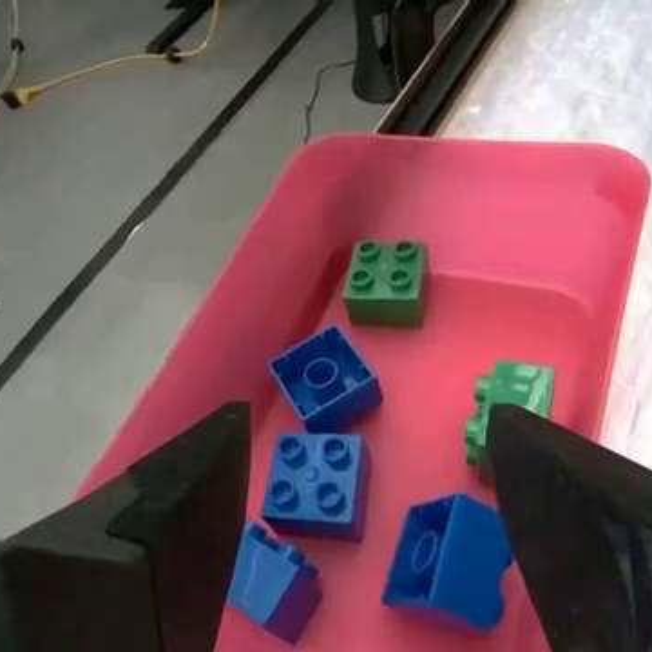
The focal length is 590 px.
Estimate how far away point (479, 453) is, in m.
0.191
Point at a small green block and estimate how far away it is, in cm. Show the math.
Position in the image: (384, 296)
Endpoints: (383, 325), (386, 244)
Apparent size = sqrt((386 - 383)^2 + (325 - 244)^2) = 81 px
Real size ≈ 3.5 cm
Distance from the camera = focal length * real size / apparent size = 590 * 3.5 / 81 = 25.5 cm
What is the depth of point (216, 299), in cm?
20.7
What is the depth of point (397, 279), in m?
0.244
